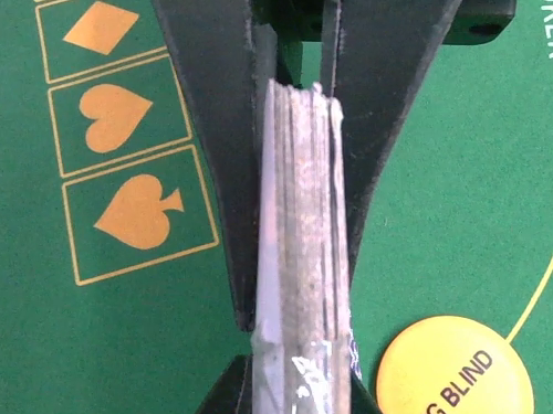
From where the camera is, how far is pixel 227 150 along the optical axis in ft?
0.249

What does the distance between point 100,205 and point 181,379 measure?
2.89 inches

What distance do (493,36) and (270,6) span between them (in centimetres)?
6.6

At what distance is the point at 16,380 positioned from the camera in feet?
0.494

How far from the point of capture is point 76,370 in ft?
0.492

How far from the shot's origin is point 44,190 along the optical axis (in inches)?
6.80

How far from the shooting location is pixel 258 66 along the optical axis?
0.073 meters

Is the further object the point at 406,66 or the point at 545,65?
the point at 545,65

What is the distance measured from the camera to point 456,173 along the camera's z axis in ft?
0.527

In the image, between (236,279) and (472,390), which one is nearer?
(236,279)

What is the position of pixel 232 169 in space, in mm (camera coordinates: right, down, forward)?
(-8, -7, 77)

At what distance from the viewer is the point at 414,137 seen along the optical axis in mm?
167

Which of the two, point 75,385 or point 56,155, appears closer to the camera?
point 75,385

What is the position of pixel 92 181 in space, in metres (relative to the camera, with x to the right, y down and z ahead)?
(-0.073, -0.010, 0.172)

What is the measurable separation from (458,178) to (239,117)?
4.49 inches

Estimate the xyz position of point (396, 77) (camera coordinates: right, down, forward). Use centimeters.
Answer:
(1.8, -2.0, 6.7)

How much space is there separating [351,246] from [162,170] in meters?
0.115

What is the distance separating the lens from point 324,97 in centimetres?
6.9

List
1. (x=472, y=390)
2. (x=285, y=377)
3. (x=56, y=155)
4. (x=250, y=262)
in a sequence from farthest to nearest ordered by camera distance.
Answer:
(x=56, y=155), (x=472, y=390), (x=250, y=262), (x=285, y=377)

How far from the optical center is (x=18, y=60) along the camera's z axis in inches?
7.62

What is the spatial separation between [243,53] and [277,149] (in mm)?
17

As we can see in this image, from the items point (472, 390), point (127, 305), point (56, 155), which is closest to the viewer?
point (472, 390)

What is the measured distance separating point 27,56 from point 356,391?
200 millimetres
